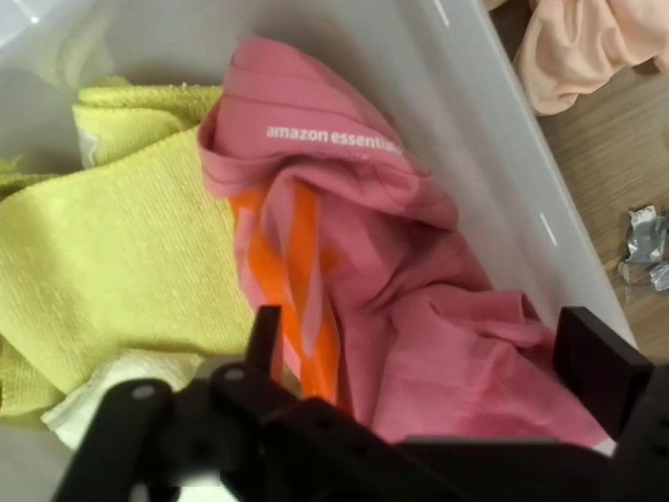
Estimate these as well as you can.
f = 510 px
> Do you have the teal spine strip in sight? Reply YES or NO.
NO.
> Distance of the tub located at (504, 188) from the lens?
166 mm.
> dist the point at (608, 104) to the point at (264, 281)?
478 mm.
